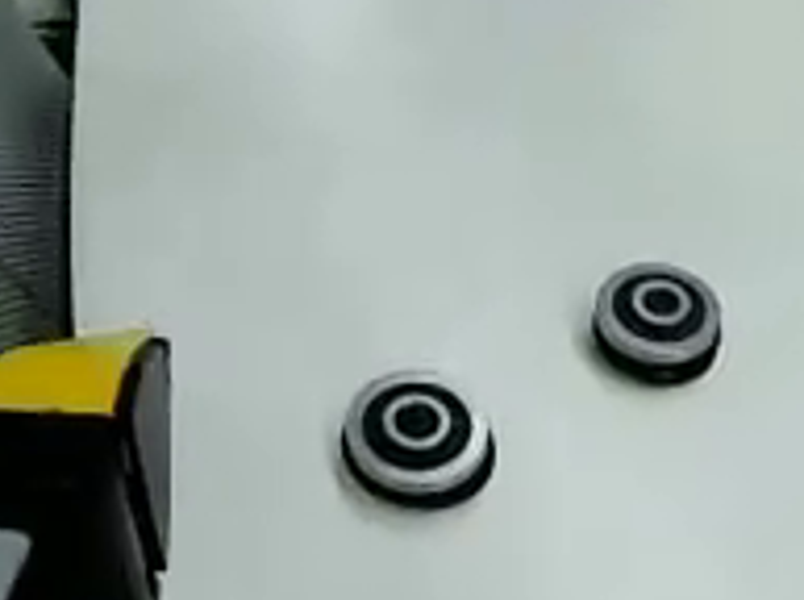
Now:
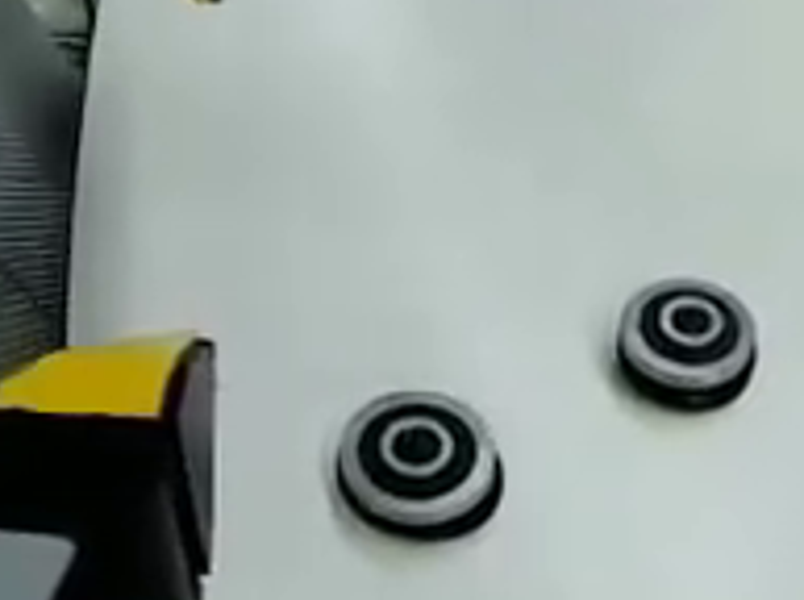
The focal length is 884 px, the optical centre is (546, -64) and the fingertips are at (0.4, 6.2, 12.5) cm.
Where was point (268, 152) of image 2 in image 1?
[249, 142]
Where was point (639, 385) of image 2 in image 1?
[614, 362]
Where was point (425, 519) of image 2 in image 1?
[424, 489]
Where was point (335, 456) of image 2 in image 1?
[340, 430]
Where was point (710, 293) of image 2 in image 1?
[678, 277]
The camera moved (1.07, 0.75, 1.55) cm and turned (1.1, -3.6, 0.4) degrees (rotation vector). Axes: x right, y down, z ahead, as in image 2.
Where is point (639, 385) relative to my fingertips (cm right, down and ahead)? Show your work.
Match in image 1: (614, 362)
Lens distortion: too large to triangulate
Depth by eye ≈ 23.4 cm
Right of the camera ≈ 2.7 cm
Down from the camera ≈ 13.2 cm
Offset = (right, down, depth) - fingertips = (2.7, 13.2, 23.4) - (0.4, 6.2, 12.5) = (2.3, 7.0, 10.9) cm
Between the fingers? no
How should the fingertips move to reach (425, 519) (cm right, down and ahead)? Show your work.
Match in image 1: (424, 489)
Lens distortion: noticeable, but triangulation still works here
Without the rotation = (424, 489) rotated by (-1.1, 3.6, -0.4) degrees = (483, 510)
Parallax in x = 483 - 425 = 58 px
Pixels from centre = 483 - 546 = -63 px
Depth = (focal length × move right - pixels from centre × move ahead) / parallax = (884 × 1.07 - (-63) × 1.55) / 58 = (945.88 - (-97.65)) / 58 = 1043.53 / 58 = 18.0 cm
Right of the camera ≈ -2.9 cm
Down from the camera ≈ 14.2 cm
Offset = (right, down, depth) - fingertips = (-2.9, 14.2, 18.0) - (0.4, 6.2, 12.5) = (-3.3, 8.0, 5.5) cm
Between the fingers? no
